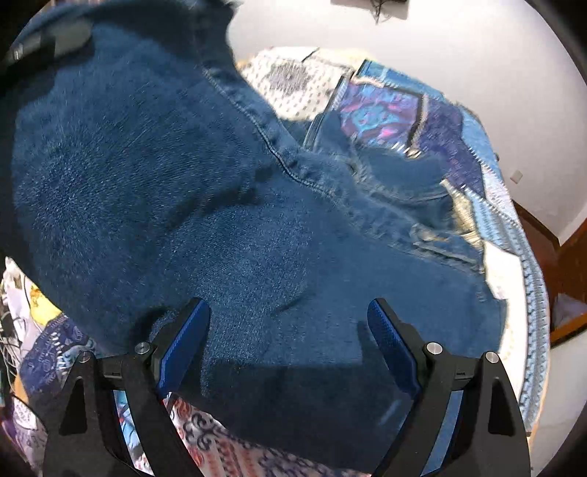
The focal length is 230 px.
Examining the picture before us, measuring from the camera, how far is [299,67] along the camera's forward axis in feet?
1.365

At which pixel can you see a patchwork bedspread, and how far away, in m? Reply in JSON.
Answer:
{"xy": [389, 110], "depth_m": 0.364}

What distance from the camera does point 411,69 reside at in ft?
2.676

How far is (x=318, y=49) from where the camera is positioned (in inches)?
18.38

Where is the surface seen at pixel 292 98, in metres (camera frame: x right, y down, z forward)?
(0.014, -0.316, 0.423)

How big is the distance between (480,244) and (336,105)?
0.397 m

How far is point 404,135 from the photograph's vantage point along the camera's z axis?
1.056 feet

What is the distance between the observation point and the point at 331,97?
428mm

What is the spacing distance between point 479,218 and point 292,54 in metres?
0.571

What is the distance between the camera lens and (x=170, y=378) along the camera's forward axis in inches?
2.41

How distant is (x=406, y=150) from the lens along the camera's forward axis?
12.09 inches

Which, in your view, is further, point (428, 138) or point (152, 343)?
point (428, 138)

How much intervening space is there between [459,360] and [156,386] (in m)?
0.104

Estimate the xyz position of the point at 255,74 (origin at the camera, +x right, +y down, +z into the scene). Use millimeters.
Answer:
(-70, -385, 408)

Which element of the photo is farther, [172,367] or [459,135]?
[459,135]

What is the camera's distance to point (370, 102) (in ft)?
1.281

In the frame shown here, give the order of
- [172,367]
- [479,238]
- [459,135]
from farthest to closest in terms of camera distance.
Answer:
[459,135] → [479,238] → [172,367]

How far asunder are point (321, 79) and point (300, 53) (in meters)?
0.137
